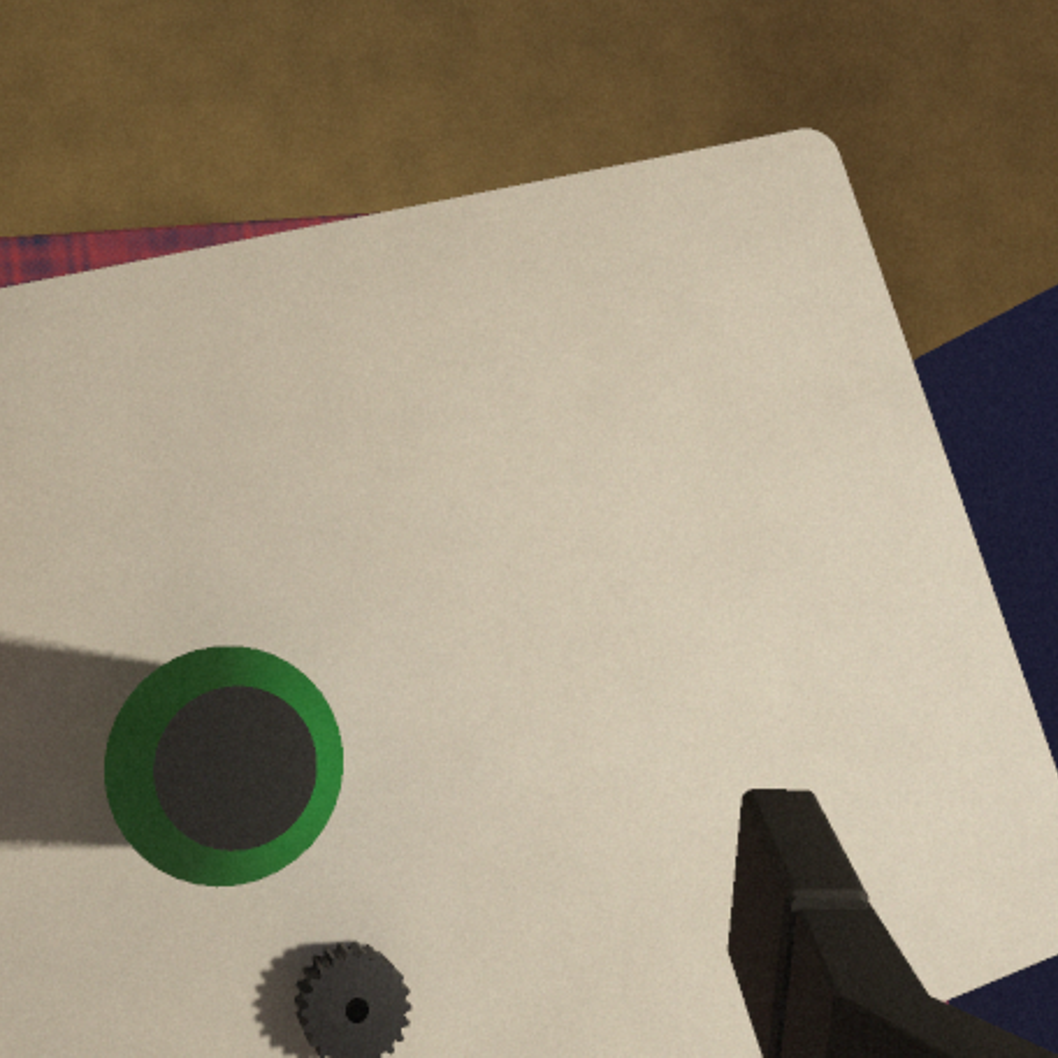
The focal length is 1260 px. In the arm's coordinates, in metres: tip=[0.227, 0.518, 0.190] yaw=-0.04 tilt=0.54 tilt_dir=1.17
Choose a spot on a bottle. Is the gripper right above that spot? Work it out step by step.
Bottle: pixel (223, 766)
Going straight down, the gripper lands at: (260, 810)
Error right in the picture ≈ -0.007 m
Error up in the picture ≈ 0.008 m
Picture right, in the arm's axes = (cos(yaw), sin(yaw)) = (cos(-0.04), sin(-0.04)) = (0.999, -0.040)
Picture up, in the arm's axes = (-sin(yaw), cos(yaw)) = (0.040, 0.999)
Move = error right × picture right + error up × picture up = -0.007 × (0.999, -0.040) + 0.008 × (0.040, 0.999) = (-0.007, 0.008) m
Goal = tip + move = (0.227, 0.518) + (-0.007, 0.008) = (0.220, 0.526) m
Distance to move = √((-0.007)² + 0.008²) = 0.011 m
Lined up (within 0.02 m)? 0.011 < 0.02, so yes
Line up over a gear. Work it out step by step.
Gear: pixel (360, 1019)
Going straight down, the gripper lands at: (260, 810)
Error right in the picture ≈ 0.040 m
Error up in the picture ≈ -0.065 m
Picture right, in the arm's axes = (cos(yaw), sin(yaw)) = (cos(-0.04), sin(-0.04)) = (0.999, -0.040)
Picture up, in the arm's axes = (-sin(yaw), cos(yaw)) = (0.040, 0.999)
Move = error right × picture right + error up × picture up = 0.040 × (0.999, -0.040) + (-0.065) × (0.040, 0.999) = (0.037, -0.067) m
Goal = tip + move = (0.227, 0.518) + (0.037, -0.067) = (0.264, 0.451) m
Distance to move = √(0.037² + (-0.067)²) = 0.077 m
Lined up before the move (within 0.02 m)? 0.077 ≥ 0.02, so no
